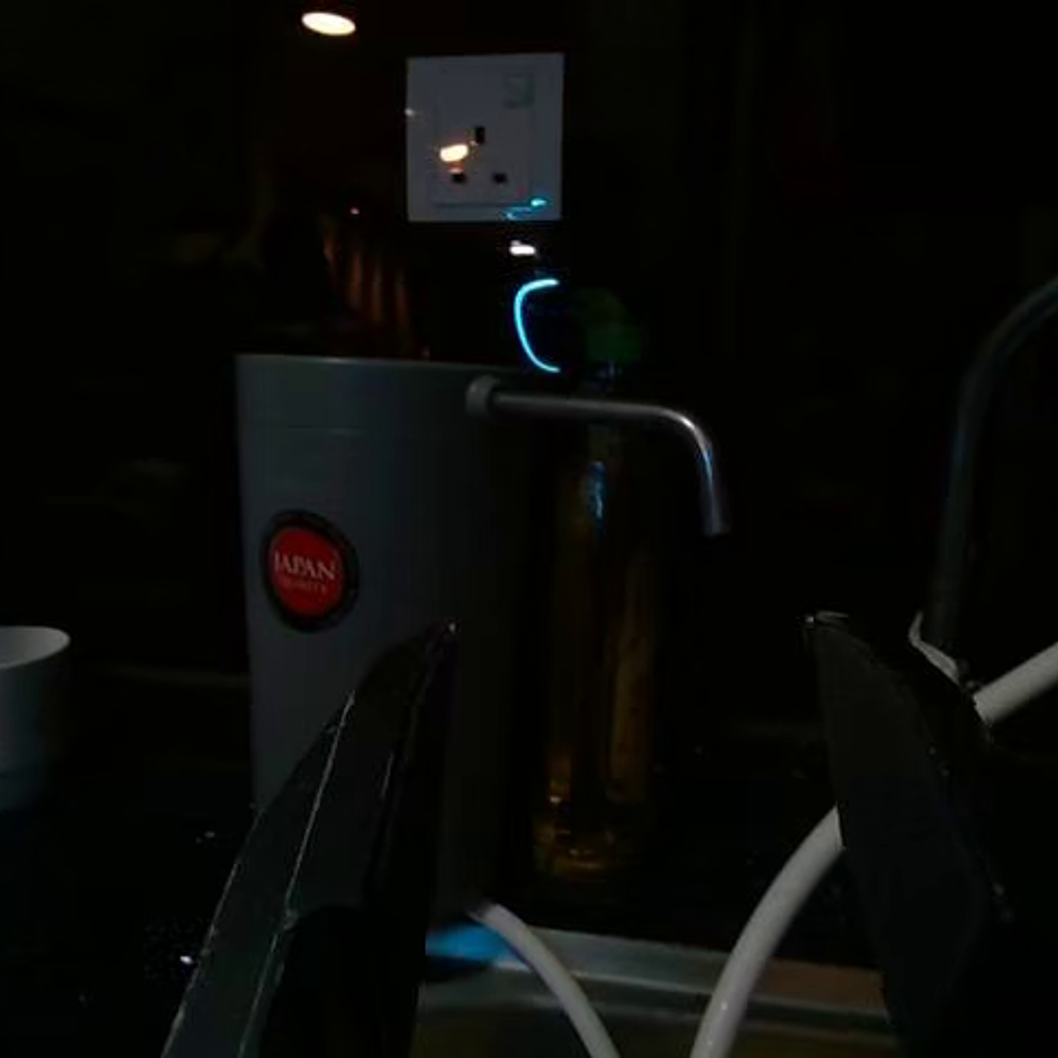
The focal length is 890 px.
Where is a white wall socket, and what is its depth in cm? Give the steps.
Pixel: (486, 109)
Opposite edges: (484, 56), (484, 221)
Size in pixels = 221 - 56 = 165 px
Real size ≈ 8.1 cm
Depth = focal length · real size / size in pixels = 890 · 8.1 / 165 = 43.7 cm
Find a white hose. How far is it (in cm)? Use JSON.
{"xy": [774, 920], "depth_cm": 27.8}
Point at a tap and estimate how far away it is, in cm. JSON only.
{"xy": [490, 402], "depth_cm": 33.8}
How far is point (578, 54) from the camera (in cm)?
44.3
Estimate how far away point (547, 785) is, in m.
0.418
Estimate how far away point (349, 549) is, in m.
0.337
